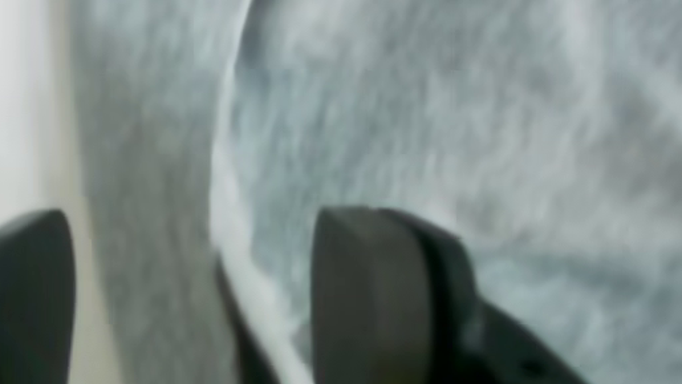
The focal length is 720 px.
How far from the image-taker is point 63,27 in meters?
0.180

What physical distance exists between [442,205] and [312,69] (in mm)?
41

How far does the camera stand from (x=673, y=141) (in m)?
0.167

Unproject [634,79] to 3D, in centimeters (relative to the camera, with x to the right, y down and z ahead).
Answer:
(5.9, -2.2, 16.7)

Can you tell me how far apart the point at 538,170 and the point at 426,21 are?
0.040 metres

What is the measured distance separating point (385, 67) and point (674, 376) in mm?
94

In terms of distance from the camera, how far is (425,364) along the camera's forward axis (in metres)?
0.084

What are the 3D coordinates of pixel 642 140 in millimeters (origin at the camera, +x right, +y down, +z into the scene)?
(62, -10, 167)

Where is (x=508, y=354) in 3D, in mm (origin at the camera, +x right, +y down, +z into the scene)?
(18, 18, 84)

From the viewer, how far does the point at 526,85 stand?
0.548ft

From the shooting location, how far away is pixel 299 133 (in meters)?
0.157

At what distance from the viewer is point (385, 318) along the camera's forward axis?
85mm

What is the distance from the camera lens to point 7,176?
0.600ft

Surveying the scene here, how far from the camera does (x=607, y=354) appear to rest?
0.560 feet

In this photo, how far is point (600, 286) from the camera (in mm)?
170
